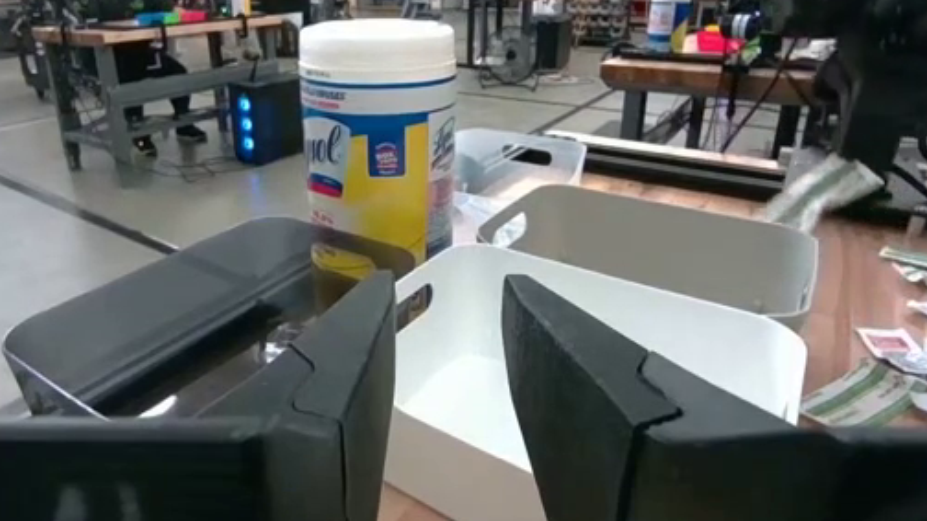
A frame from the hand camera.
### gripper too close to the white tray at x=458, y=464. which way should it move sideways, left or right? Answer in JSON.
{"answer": "left"}

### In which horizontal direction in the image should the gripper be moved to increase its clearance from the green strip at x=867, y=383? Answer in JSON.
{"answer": "left"}

